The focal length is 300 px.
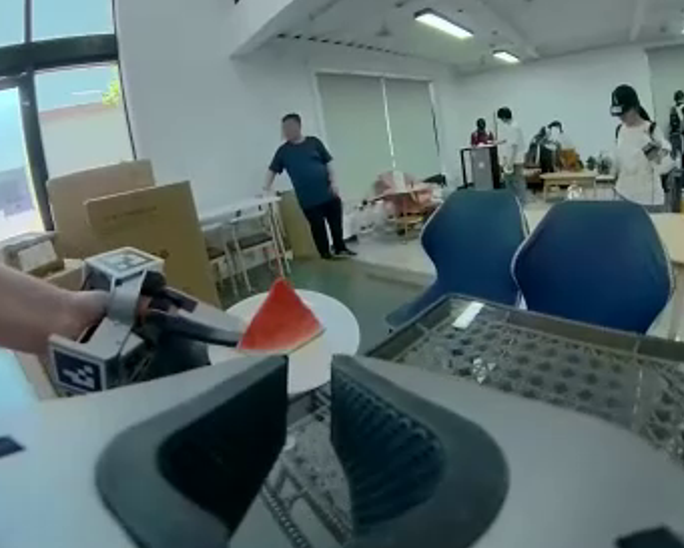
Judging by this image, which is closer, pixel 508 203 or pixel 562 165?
pixel 508 203

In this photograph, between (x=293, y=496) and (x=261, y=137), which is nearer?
(x=293, y=496)

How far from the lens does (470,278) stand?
1.144 metres

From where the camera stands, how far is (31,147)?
5.816 ft

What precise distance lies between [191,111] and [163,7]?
3.956ft

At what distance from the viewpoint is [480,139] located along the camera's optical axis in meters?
4.932

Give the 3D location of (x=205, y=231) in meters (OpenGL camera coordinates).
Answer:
(-1.129, 0.325, -2.341)

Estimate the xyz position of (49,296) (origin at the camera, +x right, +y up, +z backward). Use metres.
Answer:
(-0.253, -0.032, -0.200)

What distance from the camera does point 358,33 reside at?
10.506 ft

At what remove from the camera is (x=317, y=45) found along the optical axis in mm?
3362

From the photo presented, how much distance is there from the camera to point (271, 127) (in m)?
3.213

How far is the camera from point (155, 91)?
227.5 centimetres

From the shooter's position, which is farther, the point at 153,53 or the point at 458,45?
the point at 458,45

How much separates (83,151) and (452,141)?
6.316 meters

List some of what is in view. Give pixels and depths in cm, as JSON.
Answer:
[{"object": "watermelon", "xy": [281, 318], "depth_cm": 28.6}, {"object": "table", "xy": [552, 362], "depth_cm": 49.8}]

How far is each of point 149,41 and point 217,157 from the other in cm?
142.7

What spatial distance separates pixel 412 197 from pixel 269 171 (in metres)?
2.101

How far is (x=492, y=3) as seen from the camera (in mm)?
2514
